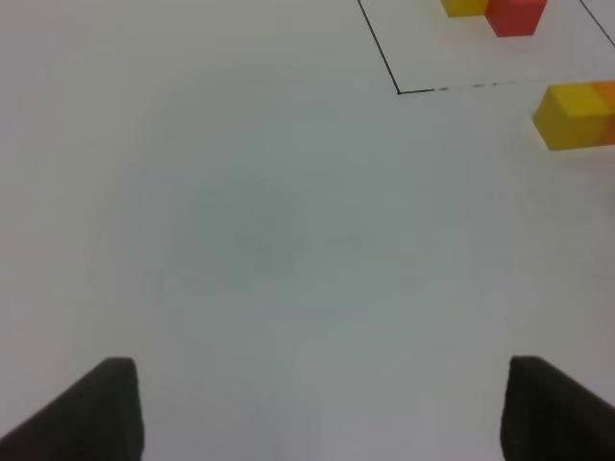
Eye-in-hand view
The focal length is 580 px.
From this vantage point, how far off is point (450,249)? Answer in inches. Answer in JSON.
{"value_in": 17.3}
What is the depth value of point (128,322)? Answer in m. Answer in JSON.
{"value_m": 0.393}
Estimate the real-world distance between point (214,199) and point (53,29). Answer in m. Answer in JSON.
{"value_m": 0.279}
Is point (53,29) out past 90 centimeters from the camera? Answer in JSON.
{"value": false}
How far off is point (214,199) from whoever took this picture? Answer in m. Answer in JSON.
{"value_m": 0.460}
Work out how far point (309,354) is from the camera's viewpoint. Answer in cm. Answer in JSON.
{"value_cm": 38.4}
